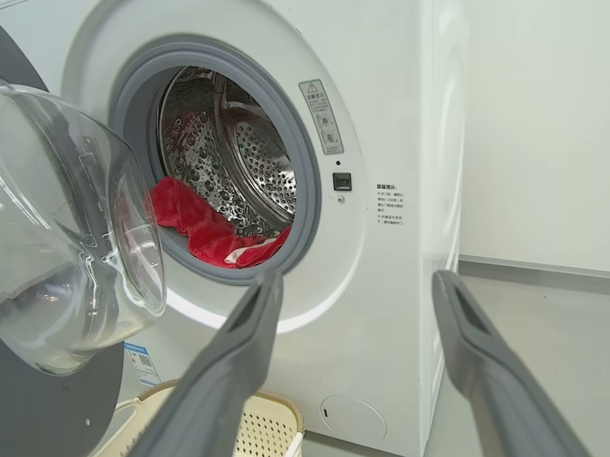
Question: If I'm looking through this camera, how far away is the spot at pixel (576,268)? Tell me briefly.
Answer: About 34.1 in.

Question: The red clothes at pixel (194,223) vs the spot at pixel (470,43), which is nearer the lens? Answer in a sentence.
Answer: The red clothes at pixel (194,223) are closer to the camera.

Question: how far is the red clothes at pixel (194,223) from the spot at pixel (422,211) in real life
Tell me briefly.
Answer: Just about 15.9 in.

